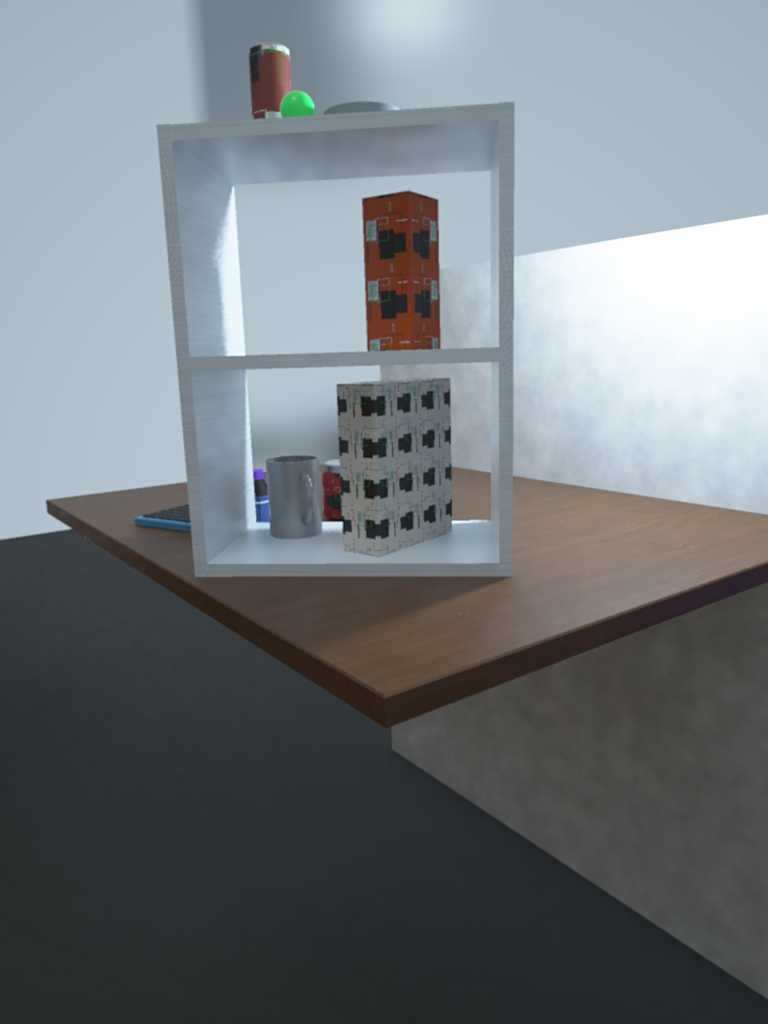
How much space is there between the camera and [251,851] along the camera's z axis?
1.79m

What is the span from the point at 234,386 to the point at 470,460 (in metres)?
0.80

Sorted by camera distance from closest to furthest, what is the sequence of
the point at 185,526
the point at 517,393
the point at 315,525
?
the point at 315,525, the point at 185,526, the point at 517,393

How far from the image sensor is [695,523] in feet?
3.84

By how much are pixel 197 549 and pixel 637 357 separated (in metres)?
0.87

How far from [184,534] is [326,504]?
0.23 metres

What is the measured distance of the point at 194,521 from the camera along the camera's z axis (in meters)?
0.95

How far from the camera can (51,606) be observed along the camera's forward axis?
3.63 metres

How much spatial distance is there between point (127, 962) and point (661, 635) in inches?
47.24

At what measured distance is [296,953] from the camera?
1477 millimetres

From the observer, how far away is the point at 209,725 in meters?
2.41

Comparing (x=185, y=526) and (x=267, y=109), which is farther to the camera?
(x=185, y=526)

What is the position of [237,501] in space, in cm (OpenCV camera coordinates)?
(-21.2, -1.5, 109.7)

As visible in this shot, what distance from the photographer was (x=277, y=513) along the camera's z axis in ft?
3.54

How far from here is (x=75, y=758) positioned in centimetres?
223.1

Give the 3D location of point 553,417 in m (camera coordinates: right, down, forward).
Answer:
(0.345, -0.192, 1.545)

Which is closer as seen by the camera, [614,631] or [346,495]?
[614,631]

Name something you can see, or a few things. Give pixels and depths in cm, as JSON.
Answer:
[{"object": "mug", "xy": [294, 496], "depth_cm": 106.7}]
